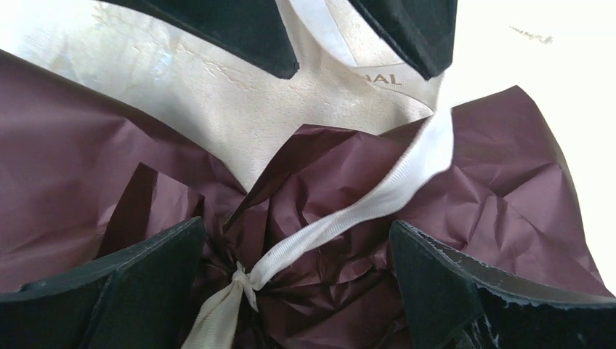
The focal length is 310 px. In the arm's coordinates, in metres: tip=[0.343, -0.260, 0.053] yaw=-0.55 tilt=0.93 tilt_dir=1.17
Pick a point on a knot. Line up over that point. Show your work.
Knot: pixel (240, 278)
Spot straight below the gripper: (296, 227)
Gap right in the picture ≈ -0.024 m
Gap up in the picture ≈ -0.023 m
Picture right, in the arm's axes = (cos(yaw), sin(yaw)) = (cos(-0.55), sin(-0.55)) = (0.853, -0.523)
Picture up, in the arm's axes = (-sin(yaw), cos(yaw)) = (0.523, 0.853)
Move = gap right × picture right + gap up × picture up = -0.024 × (0.853, -0.523) + (-0.023) × (0.523, 0.853) = (-0.033, -0.007) m
New position = tip + move = (0.343, -0.260) + (-0.033, -0.007) = (0.310, -0.267) m
Length of the move = √((-0.033)² + (-0.007)²) = 0.034 m
Already lined up (within 0.02 m)? 0.034 ≥ 0.02, so no
